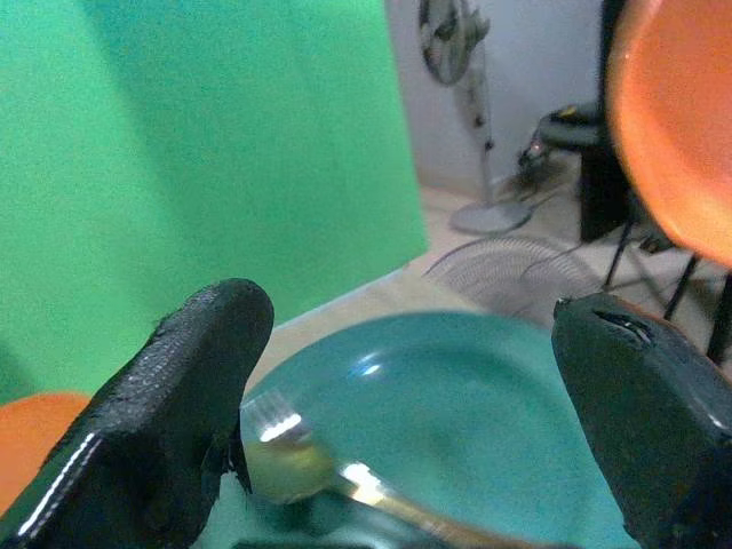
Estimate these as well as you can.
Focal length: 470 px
How far back from the lens is the surface at (239, 154)?
(A) 38.7 centimeters (B) 22.5 centimeters (C) 66.4 centimeters (D) 113.8 centimeters

A

What is the depth value of the surface at (239, 185)?
(A) 131.6 centimeters (B) 88.1 centimeters (C) 39.5 centimeters (D) 59.0 centimeters

C

Depth to the surface at (182, 86), please.
(A) 86.3 centimeters (B) 35.1 centimeters (C) 55.0 centimeters

B

Work out how far the surface at (227, 150) is from the camera's viewpoint.
(A) 79.4 centimeters (B) 165.7 centimeters (C) 38.1 centimeters (D) 345.8 centimeters

C

The surface at (460, 391) or the surface at (711, 201), farther from camera?
(A) the surface at (460, 391) (B) the surface at (711, 201)

A

What's the z-distance of the surface at (386, 400) from the camera?
(A) 7.1 centimeters (B) 29.7 centimeters (C) 14.5 centimeters (D) 3.5 centimeters

B

What is the Euclidean distance between the surface at (711, 201) and the surface at (227, 150)?
(A) 9.5 centimeters (B) 5.1 centimeters (C) 17.6 centimeters (D) 32.8 centimeters

D

